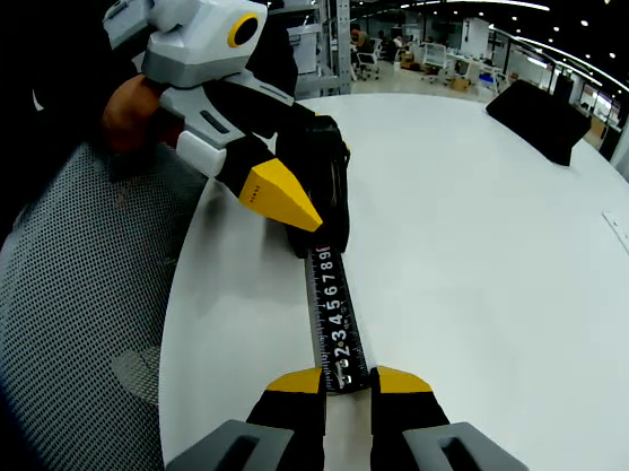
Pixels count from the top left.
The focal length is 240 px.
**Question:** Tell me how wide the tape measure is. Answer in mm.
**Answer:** 23

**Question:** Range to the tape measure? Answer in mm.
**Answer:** 116

